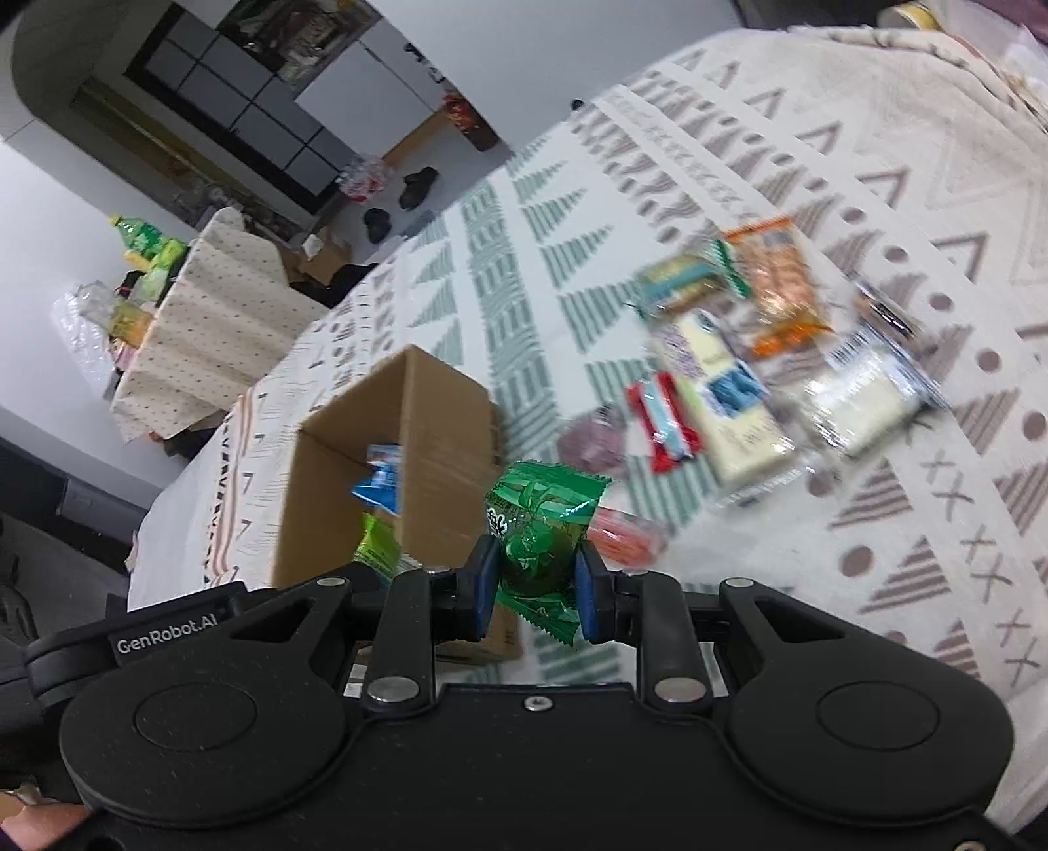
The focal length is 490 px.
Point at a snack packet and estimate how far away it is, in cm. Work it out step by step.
Pixel: (540, 506)
Edges: (520, 614), (553, 465)
Apparent span = sqrt((553 - 520)^2 + (614 - 465)^2) = 153 px
Actual span: about 4.5 cm
Depth = focal length * actual span / apparent span = 490 * 4.5 / 153 = 14.4 cm
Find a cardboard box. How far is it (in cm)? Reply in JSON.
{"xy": [416, 403], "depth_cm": 29.3}
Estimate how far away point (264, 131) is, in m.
2.40
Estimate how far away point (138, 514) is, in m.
1.64
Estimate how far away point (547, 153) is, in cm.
53.3
